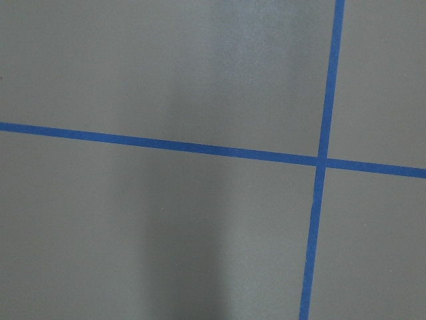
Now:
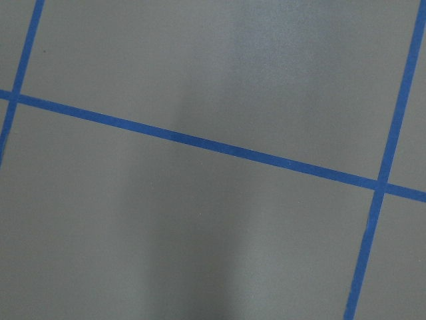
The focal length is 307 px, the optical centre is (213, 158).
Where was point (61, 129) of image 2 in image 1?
[26, 147]
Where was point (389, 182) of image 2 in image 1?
[328, 157]
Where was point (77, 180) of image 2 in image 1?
[47, 192]
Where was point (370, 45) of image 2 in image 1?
[296, 35]
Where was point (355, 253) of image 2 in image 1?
[306, 225]
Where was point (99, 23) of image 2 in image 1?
[48, 45]
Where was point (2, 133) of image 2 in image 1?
out of view
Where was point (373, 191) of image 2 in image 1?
[315, 167]
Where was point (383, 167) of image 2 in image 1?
[321, 144]
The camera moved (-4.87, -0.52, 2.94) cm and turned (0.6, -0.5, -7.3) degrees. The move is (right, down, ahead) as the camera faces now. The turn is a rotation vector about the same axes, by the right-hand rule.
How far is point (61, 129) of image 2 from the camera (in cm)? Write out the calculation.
Match in image 1: (26, 147)
Lens distortion: small
Corrected for the turn = (26, 147) rotated by (-0.6, 0.5, 7.3) degrees = (32, 127)
Disparity in x = 32 - 61 = -29 px
Pixels from centre = 32 - 213 = -181 px
Depth = (focal length * move right - pixels from centre * move ahead) / disparity = (307 * (-4.87) - (-181) * 2.94) / (-29) = (-1495.09 - (-532.14)) / (-29) = -962.95 / (-29) = 33.2 cm
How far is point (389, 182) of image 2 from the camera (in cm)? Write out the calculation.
Match in image 1: (328, 157)
Lens distortion: small
Corrected for the turn = (328, 157) rotated by (-0.6, 0.5, 7.3) degrees = (330, 175)
Disparity in x = 330 - 389 = -59 px
Pixels from centre = 330 - 213 = 117 px
Depth = (focal length * move right - pixels from centre * move ahead) / disparity = (307 * (-4.87) - 117 * 2.94) / (-59) = (-1495.09 - 343.98) / (-59) = -1839.07 / (-59) = 31.2 cm
